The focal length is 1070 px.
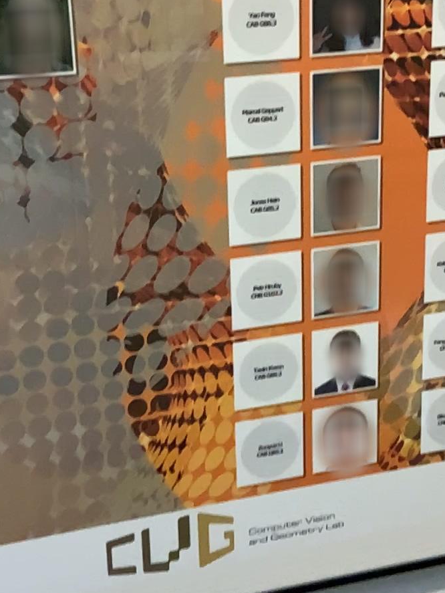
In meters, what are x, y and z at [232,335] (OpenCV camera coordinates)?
(0.01, 0.04, 1.07)

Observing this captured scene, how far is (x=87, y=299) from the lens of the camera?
1.01 m

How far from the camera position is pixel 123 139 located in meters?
0.97

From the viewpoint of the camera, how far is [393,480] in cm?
118

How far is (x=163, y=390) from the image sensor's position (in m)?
1.07

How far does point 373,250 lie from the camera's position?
108 cm

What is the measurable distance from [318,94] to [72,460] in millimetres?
429

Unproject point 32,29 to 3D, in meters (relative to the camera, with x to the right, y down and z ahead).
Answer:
(-0.16, -0.23, 0.92)

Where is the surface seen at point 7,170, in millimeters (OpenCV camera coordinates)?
(-192, -113, 950)

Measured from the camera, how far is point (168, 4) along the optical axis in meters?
0.95

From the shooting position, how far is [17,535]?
3.51 ft

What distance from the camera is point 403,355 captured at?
1.13m

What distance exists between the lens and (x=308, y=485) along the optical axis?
115cm
